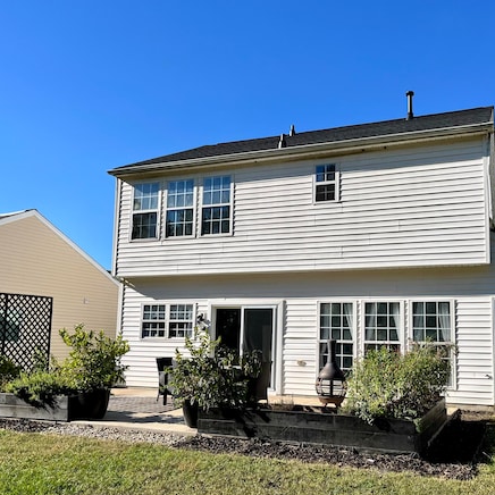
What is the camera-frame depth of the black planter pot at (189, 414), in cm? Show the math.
Opposite edges: (189, 400), (189, 427)
Real size across the line of sight ≈ 36.2 cm
Apparent size = 427 - 400 = 27 px
Focal length ≈ 470 px
Depth = focal length × real size / apparent size = 470 × 36.2 / 27 = 630.1 cm
